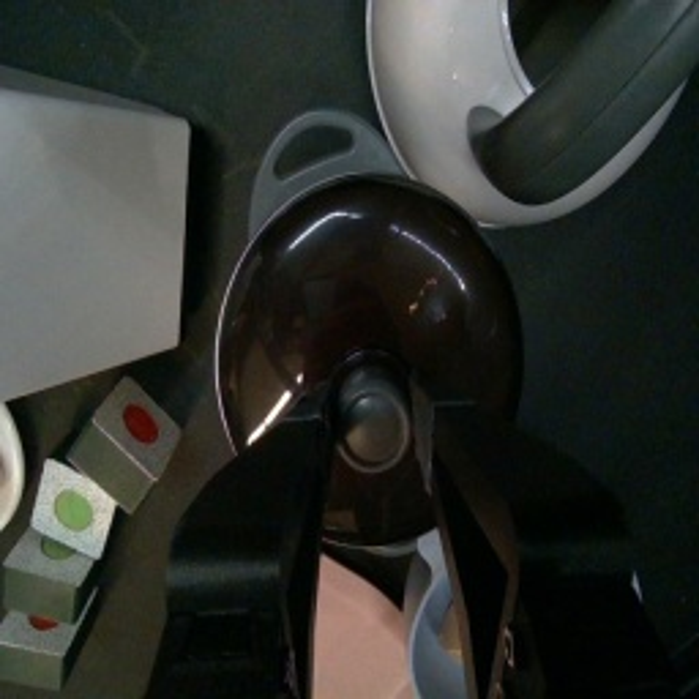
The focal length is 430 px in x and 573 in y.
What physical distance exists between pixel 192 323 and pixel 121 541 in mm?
117

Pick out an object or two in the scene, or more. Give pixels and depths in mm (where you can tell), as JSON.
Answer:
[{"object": "round black knob", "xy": [369, 413]}, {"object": "white kettle", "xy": [544, 110], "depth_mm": 105}, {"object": "pot lid", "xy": [369, 323]}, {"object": "grey pot", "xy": [266, 195], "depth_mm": 199}]

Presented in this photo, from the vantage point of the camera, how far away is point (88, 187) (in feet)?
0.47

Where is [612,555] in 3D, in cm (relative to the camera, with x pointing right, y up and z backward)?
(4.4, -2.6, -7.1)

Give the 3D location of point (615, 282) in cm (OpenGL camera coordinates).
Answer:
(14.2, 2.7, -22.6)

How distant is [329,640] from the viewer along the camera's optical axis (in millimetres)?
279

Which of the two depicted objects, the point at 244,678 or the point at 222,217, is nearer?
the point at 244,678

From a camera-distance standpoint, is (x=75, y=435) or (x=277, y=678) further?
(x=75, y=435)

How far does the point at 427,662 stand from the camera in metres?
0.23

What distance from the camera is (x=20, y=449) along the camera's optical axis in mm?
222

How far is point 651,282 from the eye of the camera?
22.6 cm

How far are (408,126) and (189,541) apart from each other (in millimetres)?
138

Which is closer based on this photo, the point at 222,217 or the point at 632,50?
the point at 632,50

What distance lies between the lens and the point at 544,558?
0.232ft

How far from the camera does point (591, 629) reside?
6.7 centimetres

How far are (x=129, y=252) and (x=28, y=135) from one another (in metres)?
0.04

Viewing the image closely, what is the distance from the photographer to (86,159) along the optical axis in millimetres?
139
